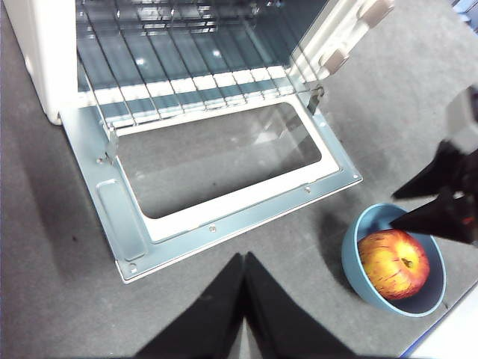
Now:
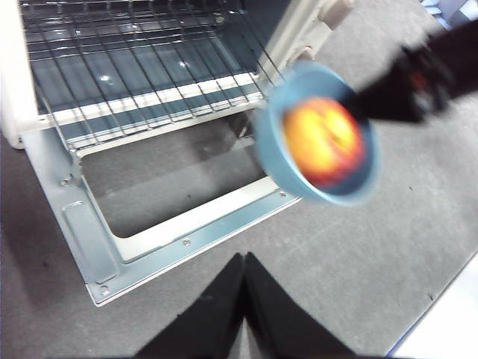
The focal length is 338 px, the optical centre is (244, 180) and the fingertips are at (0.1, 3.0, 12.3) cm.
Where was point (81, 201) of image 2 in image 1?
[114, 180]
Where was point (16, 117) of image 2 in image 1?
[56, 93]
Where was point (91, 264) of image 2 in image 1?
[121, 241]
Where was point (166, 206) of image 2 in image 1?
[192, 192]
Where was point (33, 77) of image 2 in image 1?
[77, 55]
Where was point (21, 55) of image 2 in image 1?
[69, 32]
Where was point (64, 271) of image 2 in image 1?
[93, 247]
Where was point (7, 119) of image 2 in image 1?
[47, 94]
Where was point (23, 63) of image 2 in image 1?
[70, 40]
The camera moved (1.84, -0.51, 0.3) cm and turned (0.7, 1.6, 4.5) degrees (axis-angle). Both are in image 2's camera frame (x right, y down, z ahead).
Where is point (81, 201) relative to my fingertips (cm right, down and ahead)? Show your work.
Same point in image 1: (114, 180)
Lens distortion: small
With the camera's turn undone = (114, 180) rotated by (-0.7, -1.6, -4.5) degrees = (104, 195)
Disparity in x = 104 - 81 = 23 px
Pixels from centre = 104 - 244 = -140 px
Depth = (focal length * move right - pixels from centre * move ahead) / disparity = (338 * 1.84 - (-140) * 0.3) / 23 = (621.92 - (-42)) / 23 = 663.92 / 23 = 28.9 cm
Right of the camera = (x - centre x) * depth / focal length = (81 - 244) * 28.9 / 338 = -13.9 cm
Down from the camera = (y - centre y) * depth / focal length = (201 - 180) * 28.9 / 338 = 1.8 cm
From the fingertips = (right, down, depth) - fingertips = (-13.9, 1.8, 28.9) - (0.1, 3.0, 12.3) = (-14.0, -1.2, 16.6) cm
Is that point where the fingertips would close? no
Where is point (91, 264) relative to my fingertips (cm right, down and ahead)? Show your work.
Same point in image 1: (121, 241)
Lens distortion: small
With the camera's turn undone = (121, 241) rotated by (-0.7, -1.6, -4.5) degrees = (115, 256)
Disparity in x = 115 - 91 = 24 px
Pixels from centre = 115 - 244 = -129 px
Depth = (focal length * move right - pixels from centre * move ahead) / disparity = (338 * 1.84 - (-129) * 0.3) / 24 = (621.92 - (-38.7)) / 24 = 660.62 / 24 = 27.5 cm
Right of the camera = (x - centre x) * depth / focal length = (91 - 244) * 27.5 / 338 = -12.4 cm
Down from the camera = (y - centre y) * depth / focal length = (264 - 180) * 27.5 / 338 = 6.8 cm
From the fingertips = (right, down, depth) - fingertips = (-12.4, 6.8, 27.5) - (0.1, 3.0, 12.3) = (-12.5, 3.8, 15.2) cm
Is that point where the fingertips would close? no
